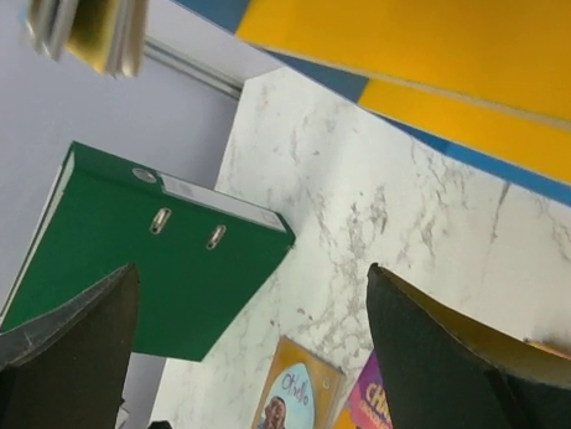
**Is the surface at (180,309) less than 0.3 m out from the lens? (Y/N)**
N

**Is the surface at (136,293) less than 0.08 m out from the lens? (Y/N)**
N

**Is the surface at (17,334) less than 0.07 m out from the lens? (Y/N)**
N

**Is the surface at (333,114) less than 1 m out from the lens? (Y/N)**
Y

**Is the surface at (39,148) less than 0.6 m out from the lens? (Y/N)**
N

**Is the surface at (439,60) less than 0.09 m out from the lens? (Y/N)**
N

